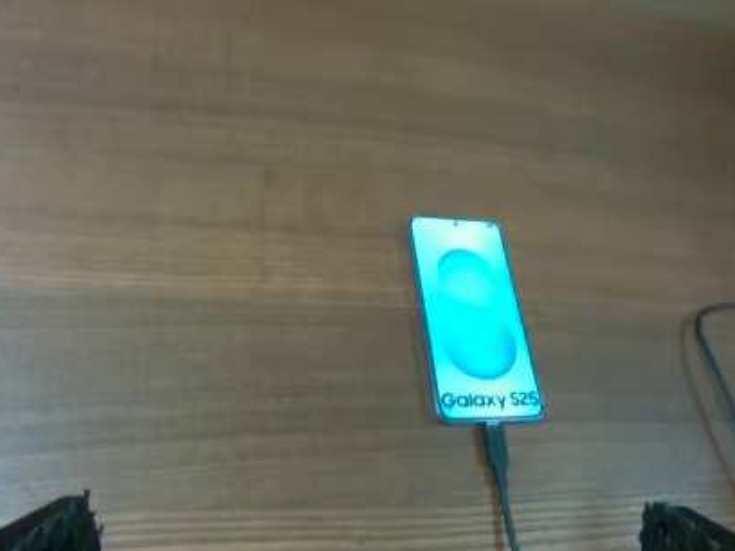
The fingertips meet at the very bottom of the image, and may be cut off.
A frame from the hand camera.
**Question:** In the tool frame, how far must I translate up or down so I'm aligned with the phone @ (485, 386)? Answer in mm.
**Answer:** 118 down

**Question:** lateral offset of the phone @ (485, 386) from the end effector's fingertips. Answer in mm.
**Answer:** 64 right

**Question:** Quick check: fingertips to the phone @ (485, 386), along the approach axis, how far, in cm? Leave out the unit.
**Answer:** 23.3

